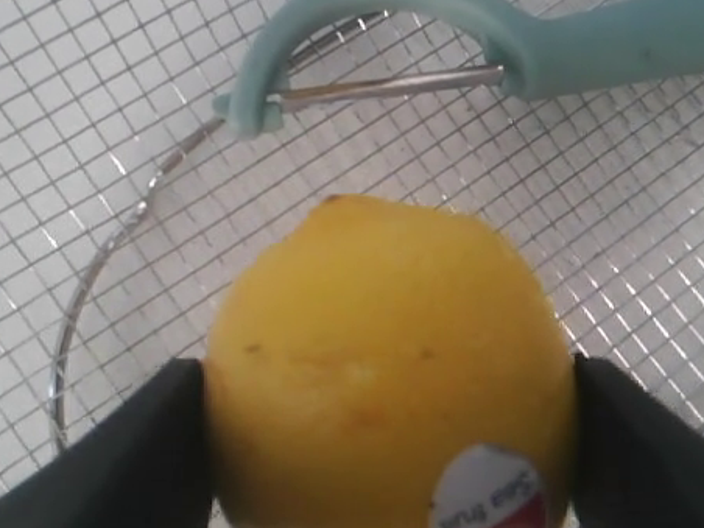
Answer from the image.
**Question:** Would you say the lemon at [390, 397] or the basket at [10, 103] is farther from the camera?
**Answer:** the basket

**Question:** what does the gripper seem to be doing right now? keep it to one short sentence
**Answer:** it seems to be picking up or placing a piece of fruit over the wire mesh.

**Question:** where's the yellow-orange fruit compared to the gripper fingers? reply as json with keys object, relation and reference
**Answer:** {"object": "yellow-orange fruit", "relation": "between", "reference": "gripper fingers"}

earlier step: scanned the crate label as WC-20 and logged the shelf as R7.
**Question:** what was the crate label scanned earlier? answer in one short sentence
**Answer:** the crate label was WC-20.

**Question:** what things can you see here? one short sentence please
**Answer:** there's a yellow-orange fruit with a sticker, a teal-handled peeler, wire mesh and dark gripper fingers.

